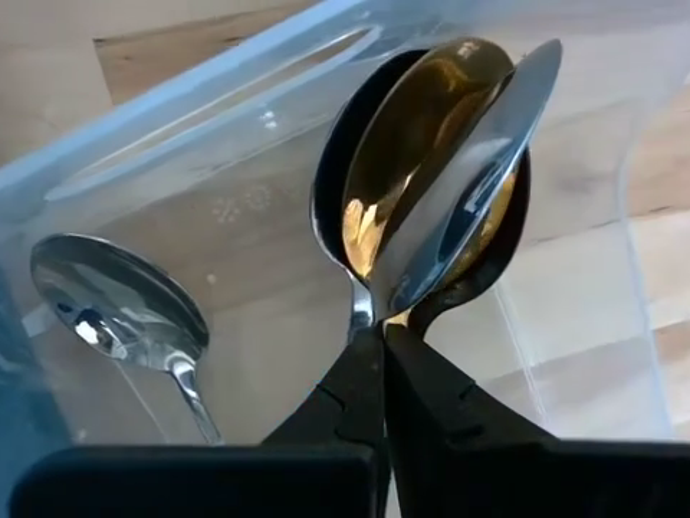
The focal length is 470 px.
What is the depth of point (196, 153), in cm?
13.2
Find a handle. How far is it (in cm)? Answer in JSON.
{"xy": [181, 369], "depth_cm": 13.2}
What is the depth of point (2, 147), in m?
0.123
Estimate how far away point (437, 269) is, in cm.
10.0
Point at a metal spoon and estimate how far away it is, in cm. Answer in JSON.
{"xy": [115, 297], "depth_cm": 11.7}
